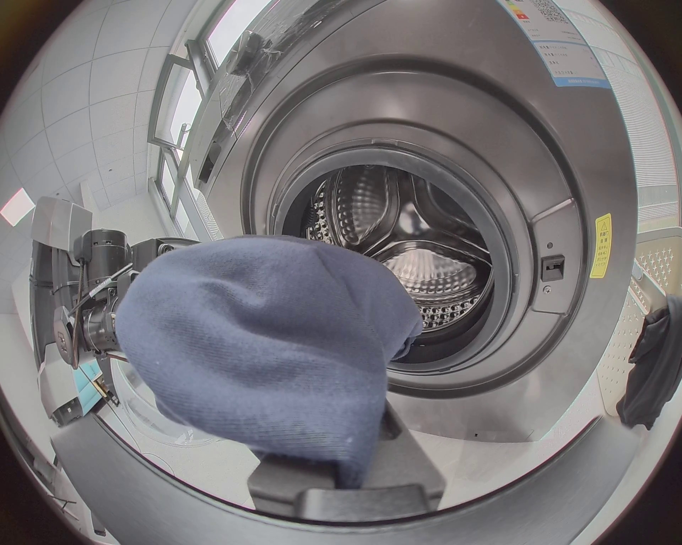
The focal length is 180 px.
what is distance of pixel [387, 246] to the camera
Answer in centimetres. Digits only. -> 50.2
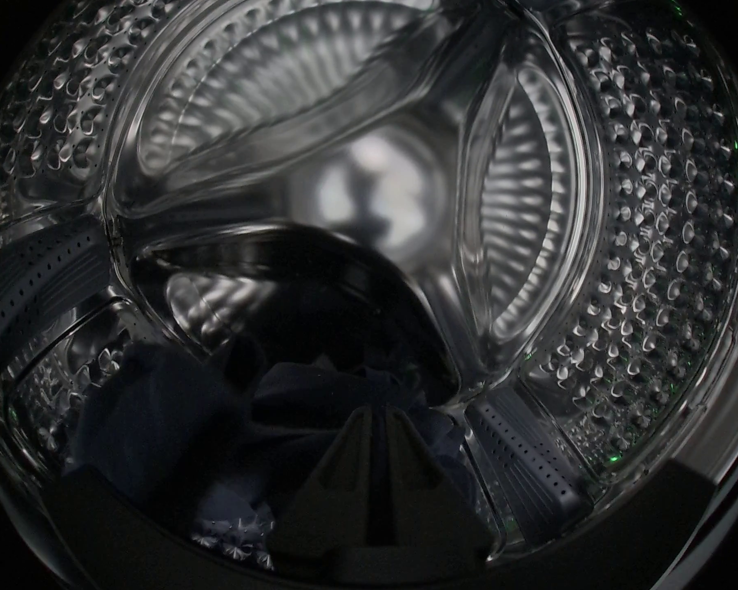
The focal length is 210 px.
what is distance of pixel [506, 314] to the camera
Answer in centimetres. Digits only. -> 21.0
